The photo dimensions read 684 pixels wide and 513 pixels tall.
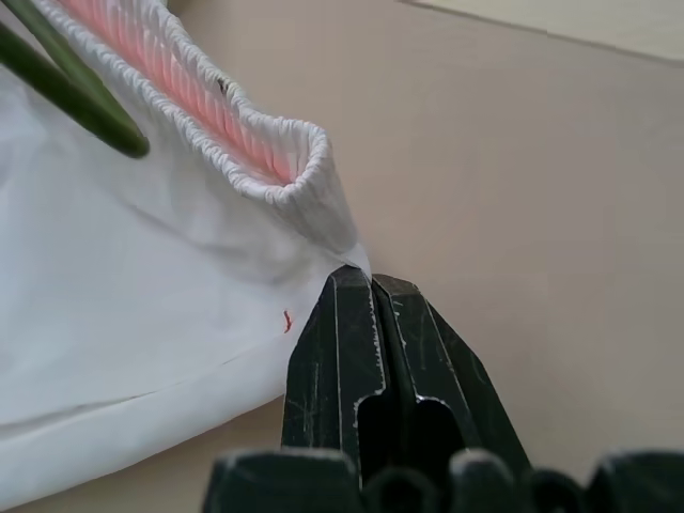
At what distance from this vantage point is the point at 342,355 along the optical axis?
0.063 meters

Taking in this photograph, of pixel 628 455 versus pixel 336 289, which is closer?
pixel 628 455

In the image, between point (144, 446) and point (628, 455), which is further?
point (144, 446)

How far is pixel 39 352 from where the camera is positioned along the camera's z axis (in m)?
0.153

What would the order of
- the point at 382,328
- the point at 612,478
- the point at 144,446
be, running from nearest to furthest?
the point at 612,478 → the point at 382,328 → the point at 144,446

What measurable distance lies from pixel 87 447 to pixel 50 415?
0.071 feet

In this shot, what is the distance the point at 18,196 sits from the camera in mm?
165

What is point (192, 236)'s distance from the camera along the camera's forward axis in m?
0.136

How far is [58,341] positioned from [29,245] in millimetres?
40

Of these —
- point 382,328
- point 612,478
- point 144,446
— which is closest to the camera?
point 612,478

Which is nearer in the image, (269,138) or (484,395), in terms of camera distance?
(484,395)

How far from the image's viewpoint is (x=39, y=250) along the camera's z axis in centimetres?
16.1

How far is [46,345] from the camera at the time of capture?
153 mm

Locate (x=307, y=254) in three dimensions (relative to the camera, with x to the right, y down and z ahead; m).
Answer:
(-0.007, 0.000, 0.104)

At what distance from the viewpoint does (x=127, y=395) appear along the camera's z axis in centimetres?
13.8

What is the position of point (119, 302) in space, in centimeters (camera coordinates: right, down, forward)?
(-7.7, 1.7, 14.9)

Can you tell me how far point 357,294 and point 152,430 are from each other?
0.300 ft

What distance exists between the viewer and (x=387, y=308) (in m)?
0.073

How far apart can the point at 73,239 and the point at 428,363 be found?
5.88 inches

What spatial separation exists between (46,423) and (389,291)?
0.138 m

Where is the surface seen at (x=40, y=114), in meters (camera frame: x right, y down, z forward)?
(-0.120, -0.056, 0.169)

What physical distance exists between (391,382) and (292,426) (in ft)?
0.053

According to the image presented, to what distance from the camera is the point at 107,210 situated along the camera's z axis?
0.154m
